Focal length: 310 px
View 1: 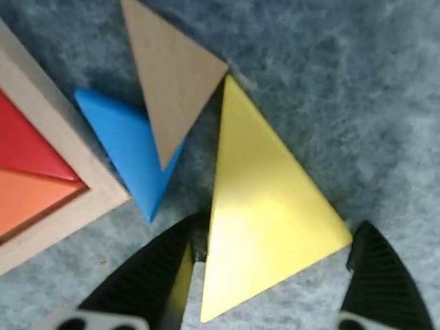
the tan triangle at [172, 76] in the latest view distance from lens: 8.4 centimeters
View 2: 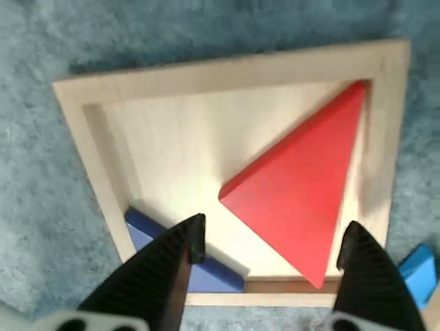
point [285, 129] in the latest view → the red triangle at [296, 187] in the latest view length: 2.3 centimeters
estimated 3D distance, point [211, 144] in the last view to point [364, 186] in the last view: 6.1 centimeters
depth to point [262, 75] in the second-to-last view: 9.3 centimeters
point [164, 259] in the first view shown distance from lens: 9.4 centimeters
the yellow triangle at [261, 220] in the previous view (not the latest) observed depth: 10.5 centimeters
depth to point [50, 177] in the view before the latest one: 10.0 centimeters
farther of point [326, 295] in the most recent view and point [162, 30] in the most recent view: point [326, 295] in the most recent view
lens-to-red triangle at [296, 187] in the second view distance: 12.0 centimeters
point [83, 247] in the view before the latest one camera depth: 12.4 centimeters
